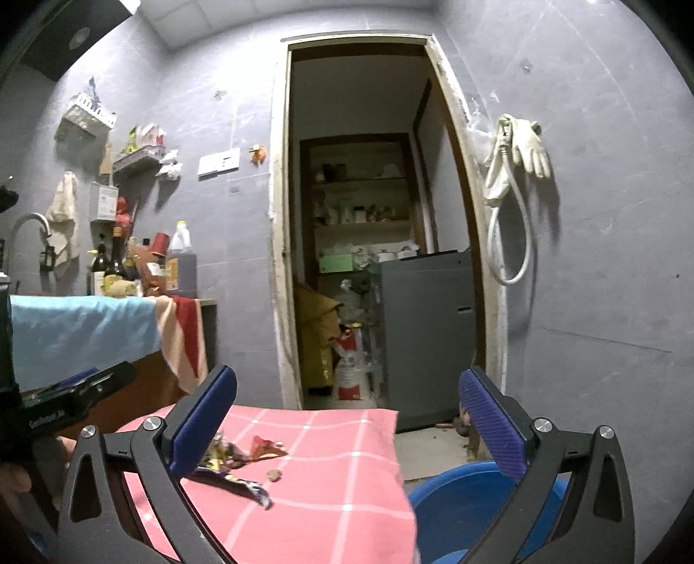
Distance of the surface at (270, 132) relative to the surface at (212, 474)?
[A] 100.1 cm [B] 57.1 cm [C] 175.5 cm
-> [A]
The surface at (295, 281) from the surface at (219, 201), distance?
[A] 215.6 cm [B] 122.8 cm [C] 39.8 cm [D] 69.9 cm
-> [C]
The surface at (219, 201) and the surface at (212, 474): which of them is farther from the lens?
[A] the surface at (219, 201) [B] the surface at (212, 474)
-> [A]
